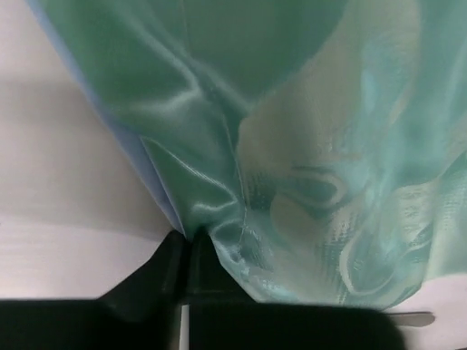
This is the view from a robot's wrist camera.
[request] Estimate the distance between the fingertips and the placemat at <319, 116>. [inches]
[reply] About 3 inches straight-line.
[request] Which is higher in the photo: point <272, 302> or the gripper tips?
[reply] The gripper tips are higher in the photo.
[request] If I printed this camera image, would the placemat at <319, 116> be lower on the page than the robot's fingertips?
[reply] No.
